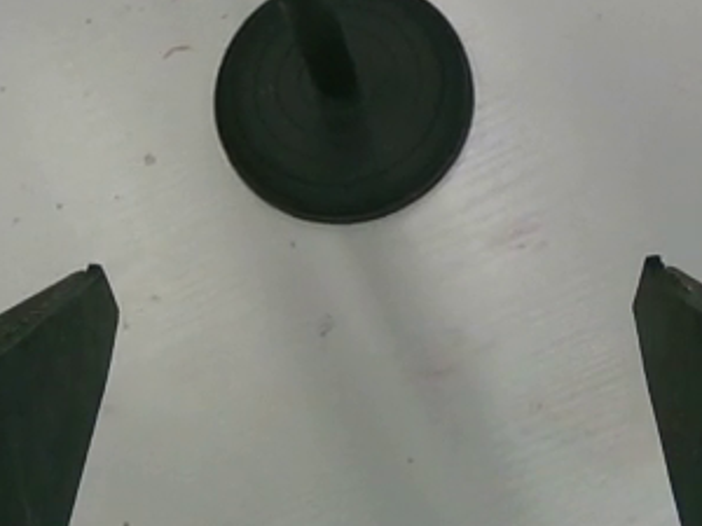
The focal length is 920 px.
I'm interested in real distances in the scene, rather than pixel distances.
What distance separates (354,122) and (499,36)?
0.247 feet

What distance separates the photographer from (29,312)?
0.129 metres

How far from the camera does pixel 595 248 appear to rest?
36.1cm

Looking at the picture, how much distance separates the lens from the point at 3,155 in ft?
1.346

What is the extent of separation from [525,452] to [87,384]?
0.779ft

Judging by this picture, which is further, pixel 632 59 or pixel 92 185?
pixel 92 185

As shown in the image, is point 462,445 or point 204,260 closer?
point 462,445

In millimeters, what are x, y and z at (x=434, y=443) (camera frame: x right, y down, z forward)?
(32, 68, 356)

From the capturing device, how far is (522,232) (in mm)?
367

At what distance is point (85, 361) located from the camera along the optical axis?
0.142 m

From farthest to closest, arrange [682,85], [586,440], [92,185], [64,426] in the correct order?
[92,185], [682,85], [586,440], [64,426]

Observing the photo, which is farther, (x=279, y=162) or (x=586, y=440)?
(x=279, y=162)

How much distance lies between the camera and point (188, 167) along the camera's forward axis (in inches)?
15.57

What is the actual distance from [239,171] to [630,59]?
17.1 cm

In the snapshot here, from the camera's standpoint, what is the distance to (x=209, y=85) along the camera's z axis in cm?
40.2

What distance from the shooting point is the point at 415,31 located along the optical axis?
0.381 metres

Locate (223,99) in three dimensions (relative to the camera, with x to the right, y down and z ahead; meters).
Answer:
(-0.054, -0.070, 0.389)

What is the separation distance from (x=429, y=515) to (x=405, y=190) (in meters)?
0.125

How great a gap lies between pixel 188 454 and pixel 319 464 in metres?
0.052

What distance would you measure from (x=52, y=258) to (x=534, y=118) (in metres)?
0.211

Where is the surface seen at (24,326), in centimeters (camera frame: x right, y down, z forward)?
(-4.2, 0.8, 12.2)

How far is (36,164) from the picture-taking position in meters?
0.407

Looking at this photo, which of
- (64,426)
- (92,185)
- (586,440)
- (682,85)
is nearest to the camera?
(64,426)
